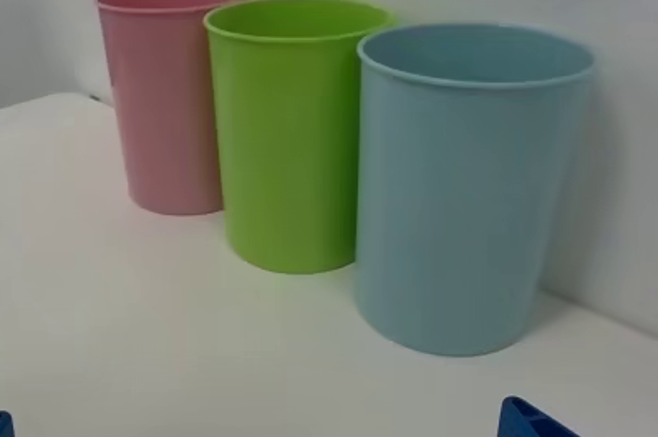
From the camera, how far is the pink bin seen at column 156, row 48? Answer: 62.2 cm
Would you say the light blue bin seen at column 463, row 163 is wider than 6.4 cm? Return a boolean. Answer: True
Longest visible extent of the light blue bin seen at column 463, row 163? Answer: 26.1 cm
